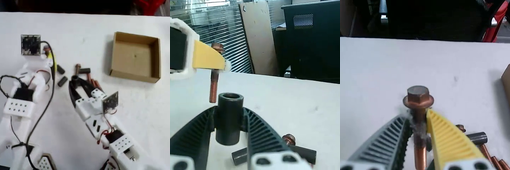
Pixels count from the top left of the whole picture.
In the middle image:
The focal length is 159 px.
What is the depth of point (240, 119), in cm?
12.1
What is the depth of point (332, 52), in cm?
67.8
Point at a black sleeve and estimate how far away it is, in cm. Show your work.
Location: (229, 117)
Edge pixels: (216, 117), (242, 121)
Size in the image = √((242 − 216)² + (121 − 117)²) = 26 px
Actual size ≈ 2.0 cm
Distance from the camera = focal length × actual size / size in the image = 159 × 2.0 / 26 = 12.2 cm
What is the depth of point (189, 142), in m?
0.088
